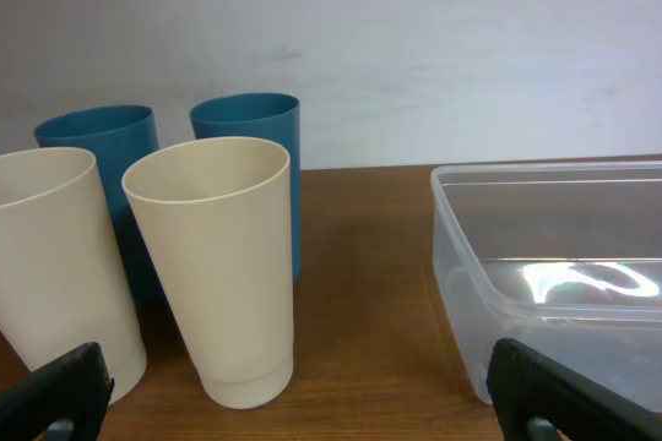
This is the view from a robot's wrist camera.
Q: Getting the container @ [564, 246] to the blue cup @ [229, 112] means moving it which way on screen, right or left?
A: left
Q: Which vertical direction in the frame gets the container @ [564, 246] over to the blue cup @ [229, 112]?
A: up
